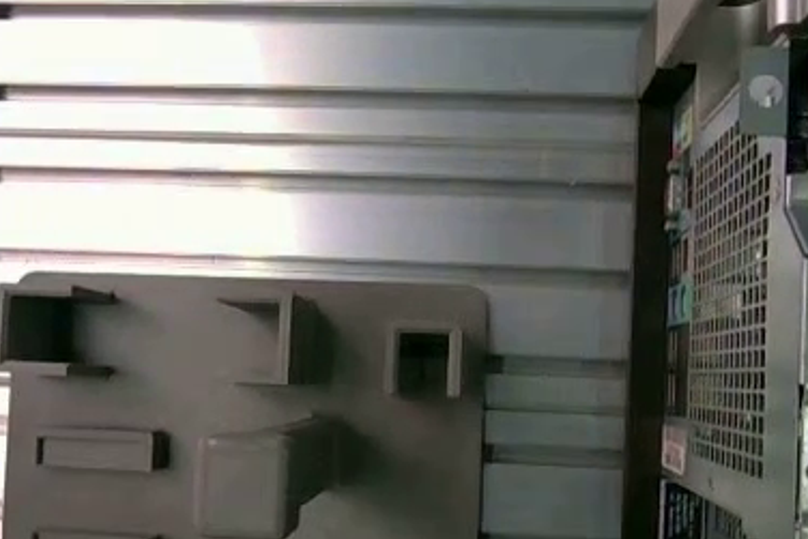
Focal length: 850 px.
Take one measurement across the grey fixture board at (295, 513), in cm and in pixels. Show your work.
Actual size ≈ 21.5 cm
Edge pixels: (4, 505), (477, 519)
Apparent size = √((477 − 4)² + (519 − 505)²) = 473 px
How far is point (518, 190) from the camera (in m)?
0.382
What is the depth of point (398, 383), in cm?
35.9
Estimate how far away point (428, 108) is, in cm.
38.6
